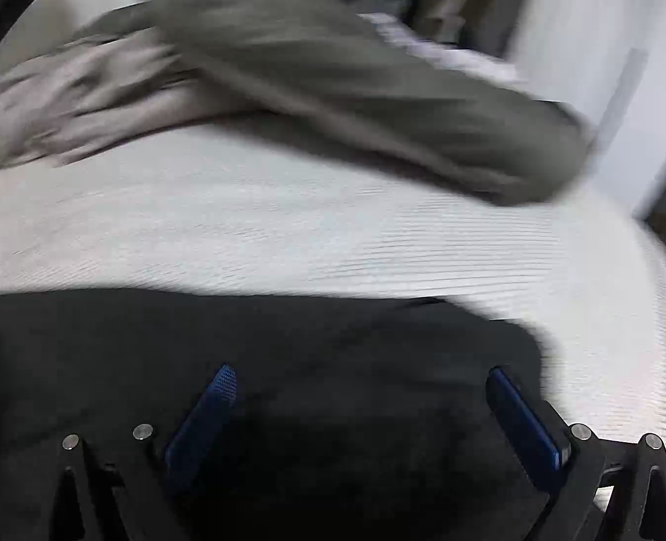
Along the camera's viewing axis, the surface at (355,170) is 38 centimeters out.
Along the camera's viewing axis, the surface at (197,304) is 20 centimeters out.
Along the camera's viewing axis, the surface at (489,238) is 33 centimeters out.
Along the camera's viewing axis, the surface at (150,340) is 17 centimeters out.
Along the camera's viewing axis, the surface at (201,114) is 44 centimeters out.
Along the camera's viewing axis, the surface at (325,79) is 32 centimeters out.
